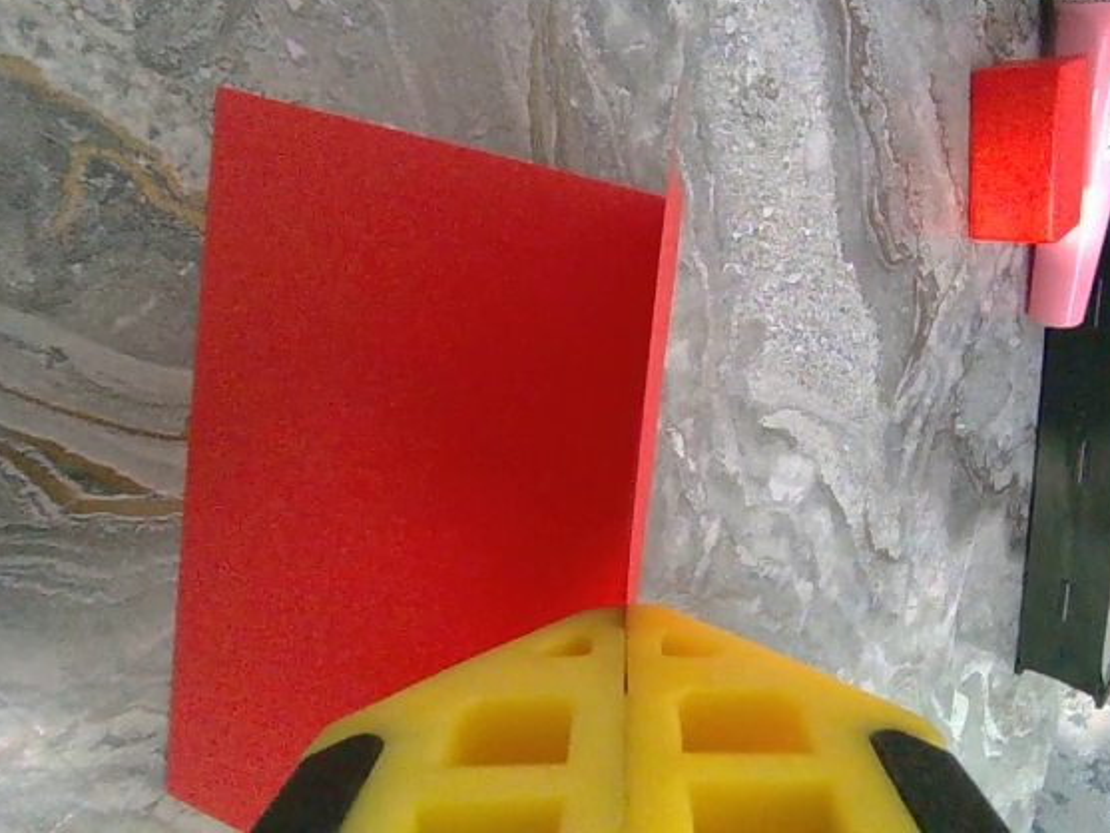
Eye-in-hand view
Verify: width of the small red block > 2 centimeters?

Yes.

How long is the small red block in actual size in centimetres? Leave out the unit.

6.1

What's the depth of the red paper at pixel [427, 369] in this frame in centimetres? Leave out the unit.

10.2

